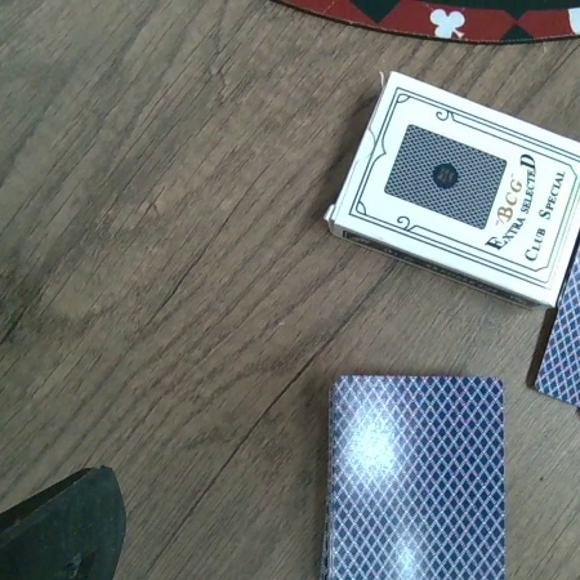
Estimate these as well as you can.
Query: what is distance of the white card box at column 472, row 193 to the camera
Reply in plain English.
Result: 0.188 m, roughly.
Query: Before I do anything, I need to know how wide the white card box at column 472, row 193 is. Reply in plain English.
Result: Approximately 0.088 m.
